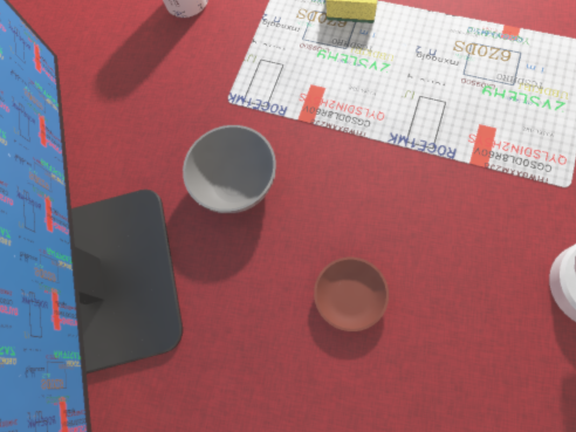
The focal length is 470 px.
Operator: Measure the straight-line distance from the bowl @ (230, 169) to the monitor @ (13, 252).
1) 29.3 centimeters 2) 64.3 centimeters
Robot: 1) 29.3 centimeters
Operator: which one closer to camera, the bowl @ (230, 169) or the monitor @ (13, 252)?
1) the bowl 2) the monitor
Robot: 2) the monitor
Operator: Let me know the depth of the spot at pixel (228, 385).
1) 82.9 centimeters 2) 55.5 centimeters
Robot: 2) 55.5 centimeters
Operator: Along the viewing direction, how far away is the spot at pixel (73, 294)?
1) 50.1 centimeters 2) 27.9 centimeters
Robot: 1) 50.1 centimeters
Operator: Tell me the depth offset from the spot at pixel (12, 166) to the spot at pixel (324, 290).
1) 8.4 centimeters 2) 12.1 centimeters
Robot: 2) 12.1 centimeters
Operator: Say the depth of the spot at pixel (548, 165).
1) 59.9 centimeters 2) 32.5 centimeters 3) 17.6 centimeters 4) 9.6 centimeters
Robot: 1) 59.9 centimeters
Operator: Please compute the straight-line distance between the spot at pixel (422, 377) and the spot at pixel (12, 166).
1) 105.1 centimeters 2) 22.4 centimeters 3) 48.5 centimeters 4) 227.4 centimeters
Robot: 3) 48.5 centimeters
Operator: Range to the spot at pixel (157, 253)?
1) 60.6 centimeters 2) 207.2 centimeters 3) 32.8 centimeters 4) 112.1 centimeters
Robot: 1) 60.6 centimeters
